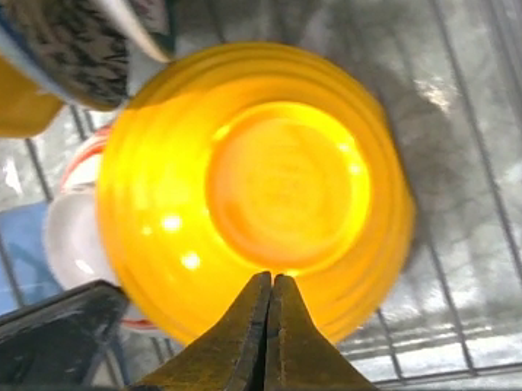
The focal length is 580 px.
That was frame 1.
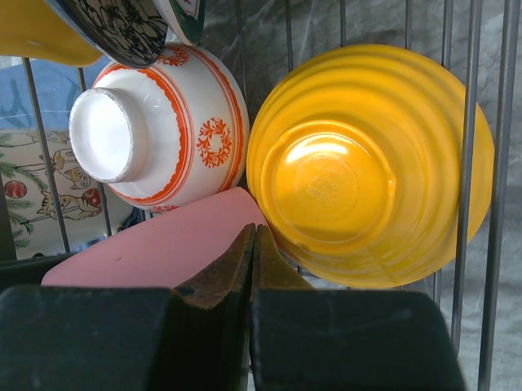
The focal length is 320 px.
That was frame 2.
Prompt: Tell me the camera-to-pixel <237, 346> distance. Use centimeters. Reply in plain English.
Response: The camera is 7 cm from pixel <237, 346>.

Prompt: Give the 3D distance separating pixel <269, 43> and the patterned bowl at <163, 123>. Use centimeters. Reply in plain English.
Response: Estimated: 9 cm.

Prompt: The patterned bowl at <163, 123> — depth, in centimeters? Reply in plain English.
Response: Roughly 16 cm from the viewpoint.

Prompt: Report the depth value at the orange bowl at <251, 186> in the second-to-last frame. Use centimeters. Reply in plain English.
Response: About 18 cm from the camera.

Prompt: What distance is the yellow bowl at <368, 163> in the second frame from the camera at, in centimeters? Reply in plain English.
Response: 12 cm, roughly.

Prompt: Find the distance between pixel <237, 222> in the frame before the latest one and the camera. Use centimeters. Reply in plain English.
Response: That's 18 cm.

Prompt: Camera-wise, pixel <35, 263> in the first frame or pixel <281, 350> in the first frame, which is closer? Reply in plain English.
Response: Going with pixel <281, 350> in the first frame.

